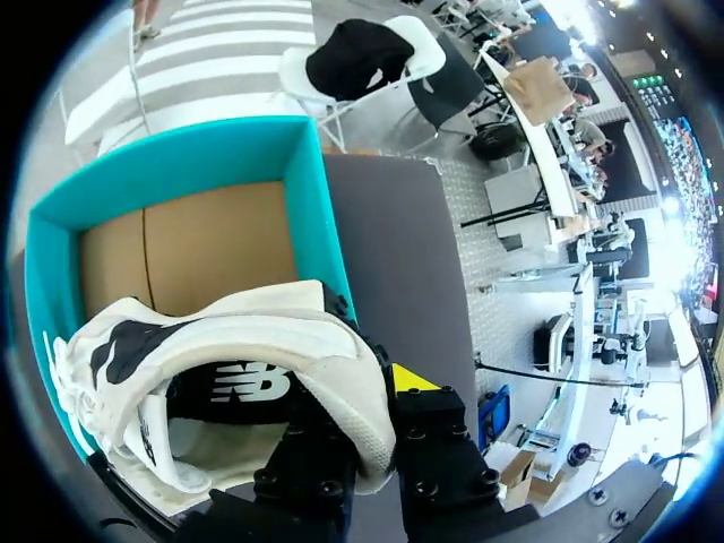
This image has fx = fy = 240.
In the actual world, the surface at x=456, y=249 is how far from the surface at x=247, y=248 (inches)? Approximately 15.0 inches.
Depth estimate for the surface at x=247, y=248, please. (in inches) The camera is 10.5 inches from the surface at x=247, y=248.
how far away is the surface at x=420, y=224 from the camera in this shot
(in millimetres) Looks like 421 millimetres.
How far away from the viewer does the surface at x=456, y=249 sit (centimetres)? I'd estimate 46.4 centimetres.
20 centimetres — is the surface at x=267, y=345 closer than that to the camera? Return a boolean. True
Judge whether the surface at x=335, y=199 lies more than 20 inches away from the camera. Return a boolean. False
